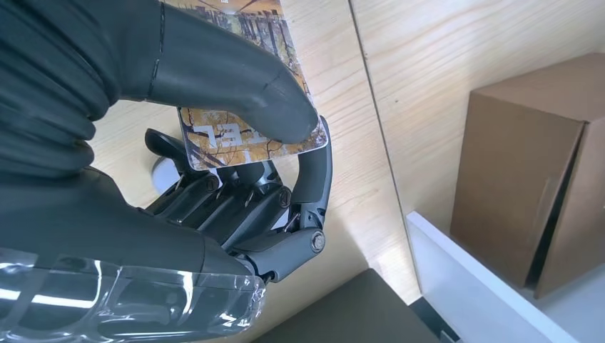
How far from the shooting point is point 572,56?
0.277m

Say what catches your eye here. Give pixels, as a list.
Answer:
- ID card (245, 131)
